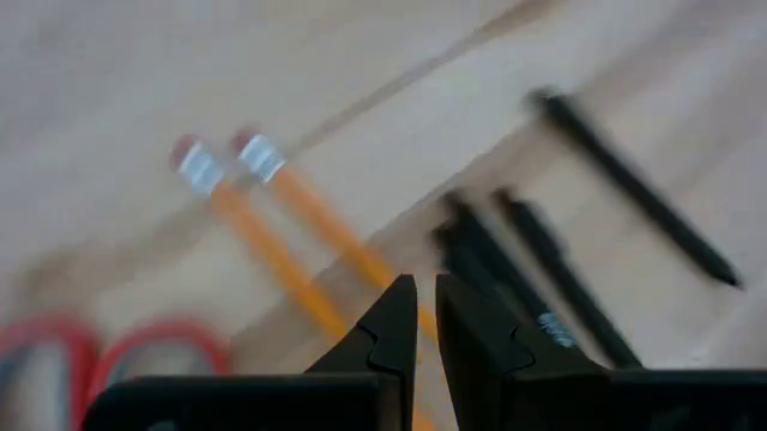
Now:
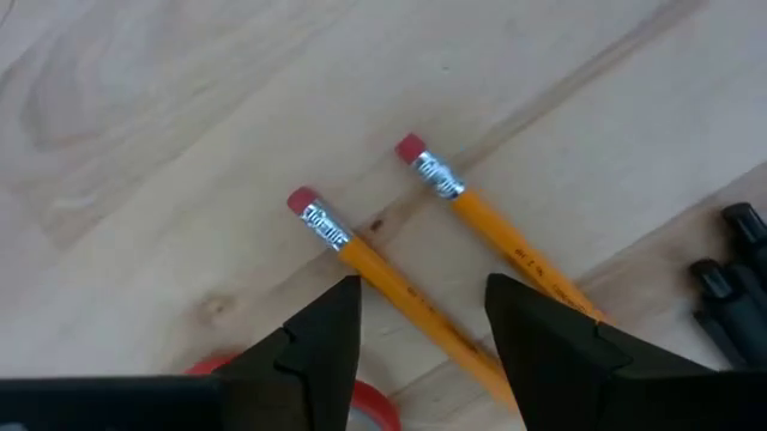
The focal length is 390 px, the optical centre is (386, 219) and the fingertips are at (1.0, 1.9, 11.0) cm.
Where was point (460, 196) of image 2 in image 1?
[280, 171]
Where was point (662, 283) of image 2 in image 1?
[418, 244]
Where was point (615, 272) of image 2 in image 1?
[387, 237]
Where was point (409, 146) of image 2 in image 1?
[242, 135]
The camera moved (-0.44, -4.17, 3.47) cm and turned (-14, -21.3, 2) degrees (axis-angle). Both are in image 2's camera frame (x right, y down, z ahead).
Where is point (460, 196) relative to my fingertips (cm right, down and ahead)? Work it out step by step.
Same point in image 1: (280, 171)
Lens distortion: small
Without the rotation = (280, 171) rotated by (14, 21.3, -2) degrees = (423, 73)
Disparity in y = 73 − 196 = -123 px
Pixels from centre = 73 − 219 = -146 px
Depth = (focal length × move down − pixels from centre × move ahead) / disparity = (390 × (-4.17) − (-146) × 3.47) / (-123) = (-1626.3 − (-506.62)) / (-123) = -1119.68 / (-123) = 9.1 cm
Right of the camera = (x − centre x) × depth / focal length = (460 − 386) × 9.1 / 390 = 1.7 cm
Down from the camera = (y − centre y) × depth / focal length = (196 − 219) × 9.1 / 390 = -0.5 cm
From the fingertips = (right, down, depth) − fingertips = (1.7, -0.5, 9.1) − (1.0, 1.9, 11.0) = (0.7, -2.4, -1.9) cm
Between the fingers? no
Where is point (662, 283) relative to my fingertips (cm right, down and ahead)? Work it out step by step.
Same point in image 1: (418, 244)
Lens distortion: small
Without the rotation = (418, 244) rotated by (14, 21.3, -2) degrees = (578, 140)
Disparity in y = 140 − 283 = -143 px
Pixels from centre = 140 − 219 = -79 px
Depth = (focal length × move down − pixels from centre × move ahead) / disparity = (390 × (-4.17) − (-79) × 3.47) / (-143) = (-1626.3 − (-274.13)) / (-143) = -1352.17 / (-143) = 9.5 cm
Right of the camera = (x − centre x) × depth / focal length = (662 − 386) × 9.5 / 390 = 6.7 cm
Down from the camera = (y − centre y) × depth / focal length = (283 − 219) × 9.5 / 390 = 1.6 cm
From the fingertips = (right, down, depth) − fingertips = (6.7, 1.6, 9.5) − (1.0, 1.9, 11.0) = (5.7, -0.3, -1.5) cm
Between the fingers? no
